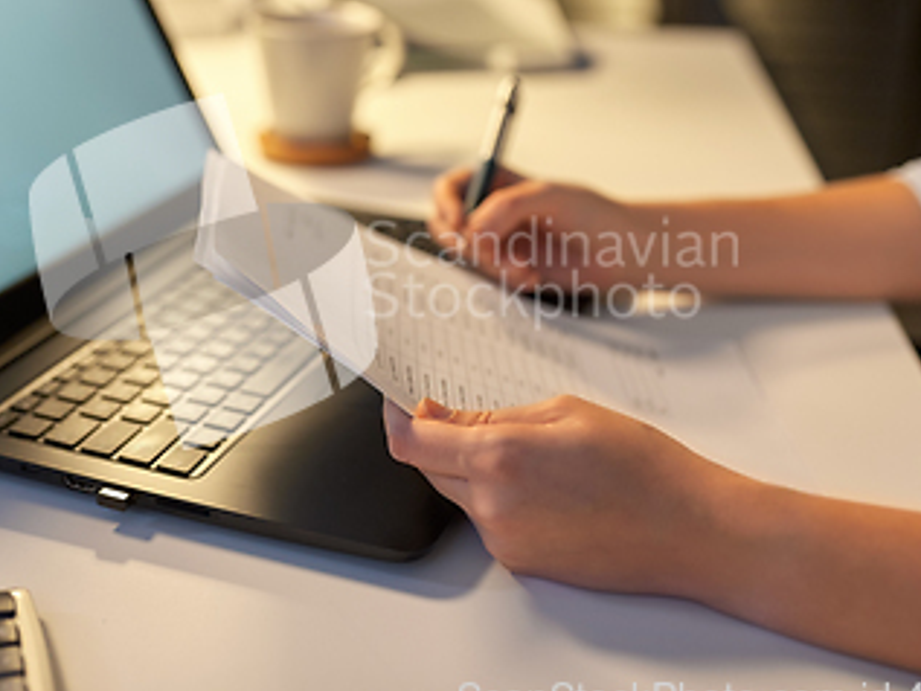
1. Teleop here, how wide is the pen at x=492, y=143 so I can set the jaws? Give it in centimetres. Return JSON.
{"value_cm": 1.1}
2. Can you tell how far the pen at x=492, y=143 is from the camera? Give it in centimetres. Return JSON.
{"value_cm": 87.2}
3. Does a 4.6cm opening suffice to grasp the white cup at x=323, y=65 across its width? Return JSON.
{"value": false}
